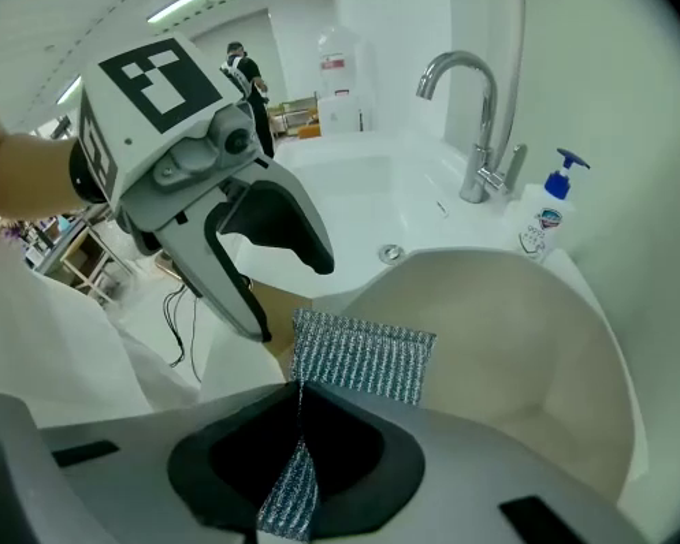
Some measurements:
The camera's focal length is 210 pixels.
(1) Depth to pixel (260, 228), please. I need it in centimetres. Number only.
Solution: 18
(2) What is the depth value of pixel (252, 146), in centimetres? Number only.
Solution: 12
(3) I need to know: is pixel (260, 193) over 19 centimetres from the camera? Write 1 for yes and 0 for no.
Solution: 0
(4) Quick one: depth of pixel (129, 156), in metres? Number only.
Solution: 0.06
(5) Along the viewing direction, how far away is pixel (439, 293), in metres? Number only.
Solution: 0.21
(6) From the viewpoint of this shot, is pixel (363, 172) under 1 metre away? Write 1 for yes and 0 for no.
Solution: 1
